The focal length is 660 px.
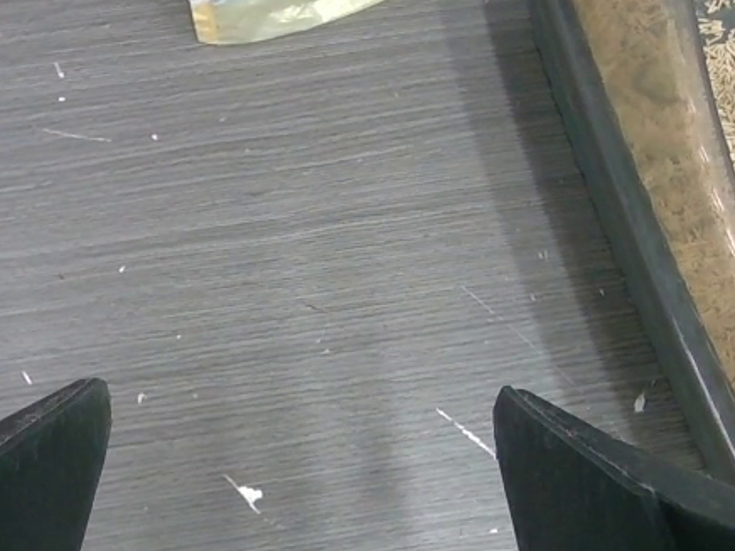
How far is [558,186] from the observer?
34.8cm

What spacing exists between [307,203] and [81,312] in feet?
0.407

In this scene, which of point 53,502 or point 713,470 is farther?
point 713,470

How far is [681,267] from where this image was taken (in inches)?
10.52

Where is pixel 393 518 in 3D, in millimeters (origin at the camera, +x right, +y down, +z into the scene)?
(12, 111, 295)

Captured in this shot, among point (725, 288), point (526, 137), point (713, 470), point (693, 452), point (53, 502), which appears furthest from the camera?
point (526, 137)

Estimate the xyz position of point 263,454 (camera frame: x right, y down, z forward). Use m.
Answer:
(-0.048, 0.083, 0.299)

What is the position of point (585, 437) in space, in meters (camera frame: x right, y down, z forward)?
(0.036, 0.027, 0.111)

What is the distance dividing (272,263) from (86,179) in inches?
4.17

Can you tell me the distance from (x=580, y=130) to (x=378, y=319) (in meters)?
0.127

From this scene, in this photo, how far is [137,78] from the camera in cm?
34.7

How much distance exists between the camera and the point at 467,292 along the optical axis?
0.329 metres

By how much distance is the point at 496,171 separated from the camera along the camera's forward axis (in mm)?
348

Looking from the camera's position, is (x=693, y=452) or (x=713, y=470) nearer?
(x=713, y=470)

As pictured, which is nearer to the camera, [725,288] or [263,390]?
[725,288]

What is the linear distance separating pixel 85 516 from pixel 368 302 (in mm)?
207

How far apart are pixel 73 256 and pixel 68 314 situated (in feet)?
0.096

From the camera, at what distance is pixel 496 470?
1.002 ft

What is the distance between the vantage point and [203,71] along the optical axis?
352mm

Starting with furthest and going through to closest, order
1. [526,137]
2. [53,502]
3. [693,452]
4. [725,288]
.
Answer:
1. [526,137]
2. [693,452]
3. [725,288]
4. [53,502]

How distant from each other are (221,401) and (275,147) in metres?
0.133

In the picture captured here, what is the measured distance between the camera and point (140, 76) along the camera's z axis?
1.141 ft

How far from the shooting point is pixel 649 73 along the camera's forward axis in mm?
271
